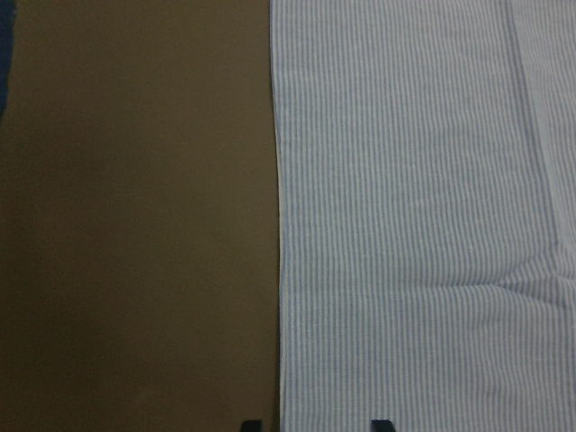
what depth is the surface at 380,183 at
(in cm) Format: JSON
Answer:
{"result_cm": 19.6}
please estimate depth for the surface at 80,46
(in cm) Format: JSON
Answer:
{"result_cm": 19.3}
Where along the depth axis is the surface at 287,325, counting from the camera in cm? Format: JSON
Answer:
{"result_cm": 17.9}
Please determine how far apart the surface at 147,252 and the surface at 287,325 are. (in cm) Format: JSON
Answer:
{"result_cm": 6.7}
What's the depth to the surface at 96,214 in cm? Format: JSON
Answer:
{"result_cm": 17.9}
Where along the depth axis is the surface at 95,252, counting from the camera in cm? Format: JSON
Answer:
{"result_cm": 17.6}
